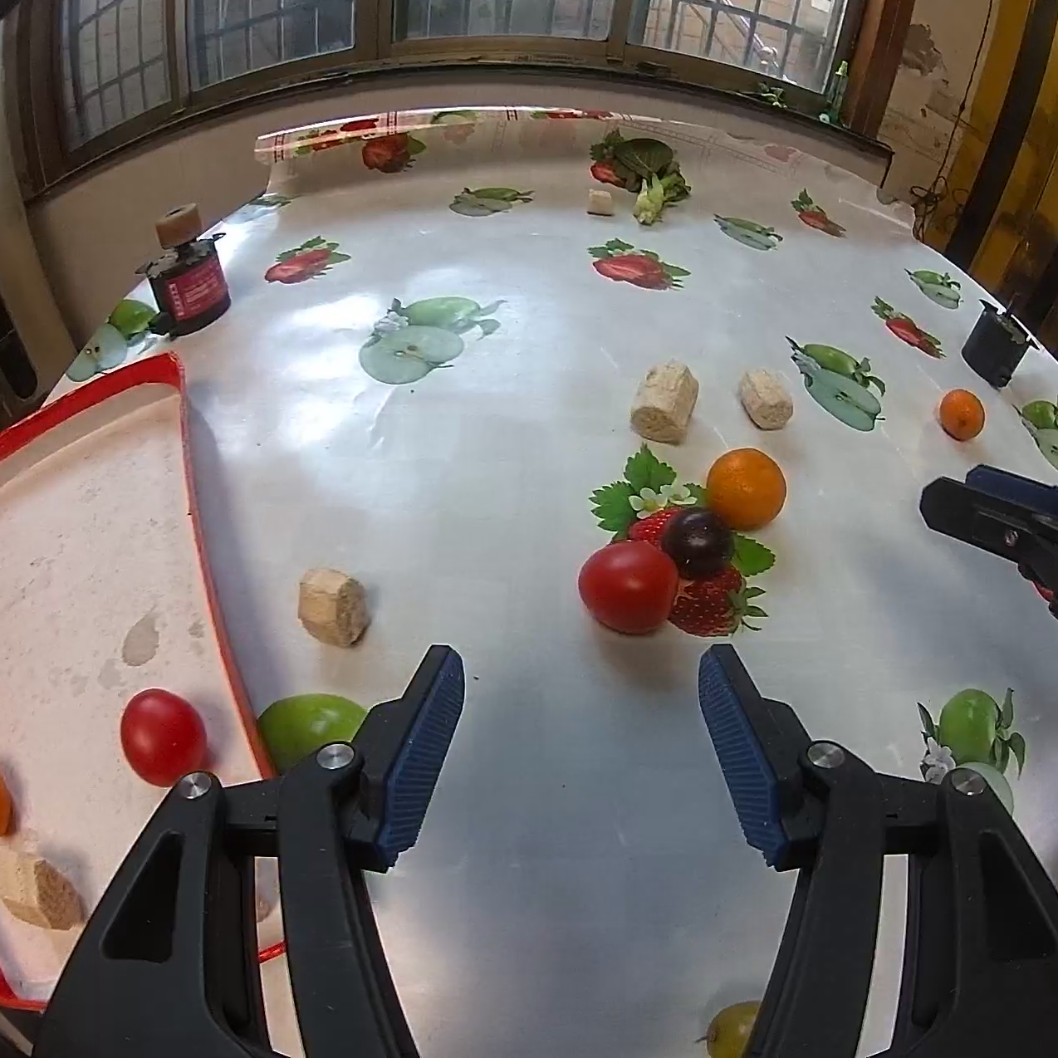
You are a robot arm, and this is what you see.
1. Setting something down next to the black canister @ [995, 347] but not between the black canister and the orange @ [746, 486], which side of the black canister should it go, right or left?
right
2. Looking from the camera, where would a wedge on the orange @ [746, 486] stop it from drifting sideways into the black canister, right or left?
right
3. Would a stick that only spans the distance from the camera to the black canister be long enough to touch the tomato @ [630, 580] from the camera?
yes
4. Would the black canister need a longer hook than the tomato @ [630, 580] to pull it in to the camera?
yes
